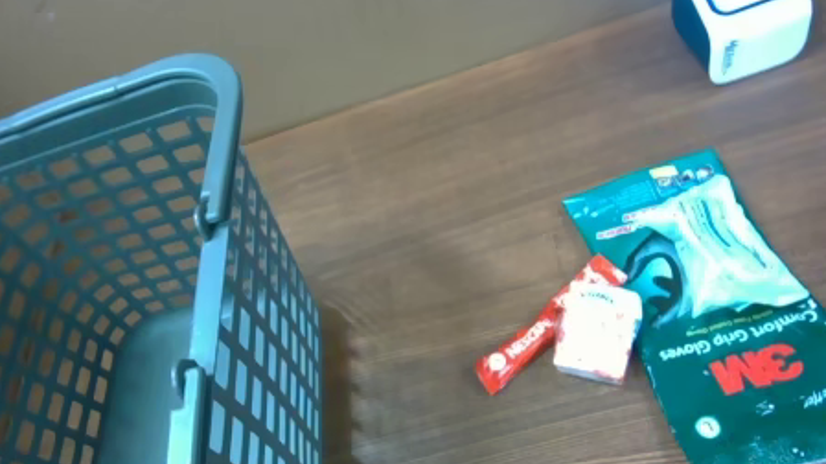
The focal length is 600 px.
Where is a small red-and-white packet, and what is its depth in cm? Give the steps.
Pixel: (602, 308)
Endpoints: (587, 378), (608, 286)
Apparent size = sqrt((608 - 587)**2 + (378 - 286)**2) = 94 px
True size ~ 7.9 cm
Distance from the camera = focal length * true size / apparent size = 600 * 7.9 / 94 = 50.4 cm
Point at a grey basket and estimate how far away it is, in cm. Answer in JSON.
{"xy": [70, 361], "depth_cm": 59.9}
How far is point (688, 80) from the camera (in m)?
0.61
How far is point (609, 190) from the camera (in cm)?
56.4
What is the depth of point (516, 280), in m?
0.56
